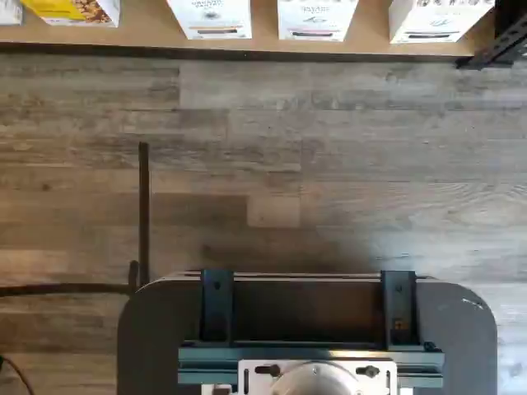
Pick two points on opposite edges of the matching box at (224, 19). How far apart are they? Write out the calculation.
Real size ≈ 12.0 cm
Endpoints: (178, 19), (250, 19)
Size in the image = 250 - 178 = 72 px
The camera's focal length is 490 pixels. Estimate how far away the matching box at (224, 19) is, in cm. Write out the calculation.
Depth = focal length × real size / size in the image = 490 × 12.0 / 72 = 81.7 cm
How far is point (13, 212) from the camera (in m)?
1.006
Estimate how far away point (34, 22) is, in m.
0.931
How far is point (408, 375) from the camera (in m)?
0.556
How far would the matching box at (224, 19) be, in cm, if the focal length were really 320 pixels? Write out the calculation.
Depth = focal length × real size / size in the image = 320 × 12.0 / 72 = 53.3 cm
